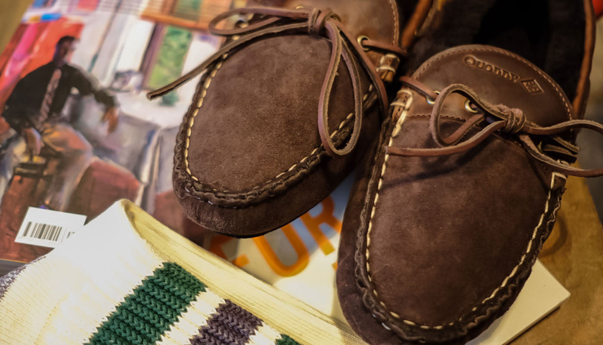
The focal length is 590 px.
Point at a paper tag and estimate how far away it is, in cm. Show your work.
Position in the image: (47, 227)
Edge pixels: (17, 233), (85, 221)
Span in the image = √((85 − 17)² + (233 − 221)²) = 69 px
Real span ≈ 4.3 cm
Depth = focal length × real span ÷ span in the image = 590 × 4.3 ÷ 69 = 36.8 cm
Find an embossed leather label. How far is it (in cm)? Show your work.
Position in the image: (490, 68)
Edge pixels: (463, 58), (519, 79)
Span in the image = √((519 − 463)² + (79 − 58)²) = 60 px
Real span ≈ 3.1 cm
Depth = focal length × real span ÷ span in the image = 590 × 3.1 ÷ 60 = 30.5 cm
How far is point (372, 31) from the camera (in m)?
0.336
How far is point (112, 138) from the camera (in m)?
0.396
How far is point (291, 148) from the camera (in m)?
0.297
